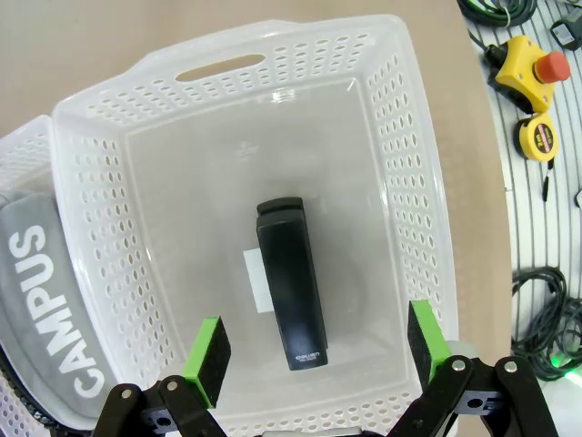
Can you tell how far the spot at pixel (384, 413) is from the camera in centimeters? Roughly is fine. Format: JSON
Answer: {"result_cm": 23}
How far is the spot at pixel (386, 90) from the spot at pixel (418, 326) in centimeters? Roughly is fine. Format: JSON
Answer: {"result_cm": 15}
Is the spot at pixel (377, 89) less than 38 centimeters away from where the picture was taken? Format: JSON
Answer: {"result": true}
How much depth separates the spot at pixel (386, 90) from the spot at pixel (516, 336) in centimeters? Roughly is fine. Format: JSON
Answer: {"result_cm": 21}
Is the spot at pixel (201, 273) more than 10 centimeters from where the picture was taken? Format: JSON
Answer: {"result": true}
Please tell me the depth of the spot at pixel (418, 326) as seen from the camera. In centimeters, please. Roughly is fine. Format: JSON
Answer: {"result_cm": 11}
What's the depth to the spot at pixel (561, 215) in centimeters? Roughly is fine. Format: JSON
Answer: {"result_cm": 39}
